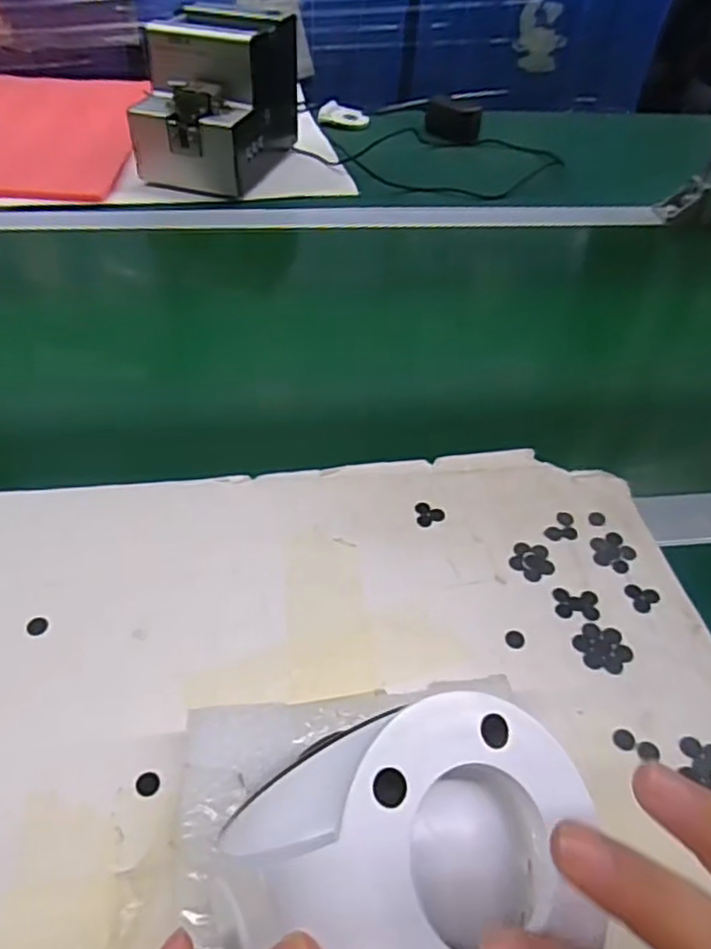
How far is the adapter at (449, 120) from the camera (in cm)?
91.5
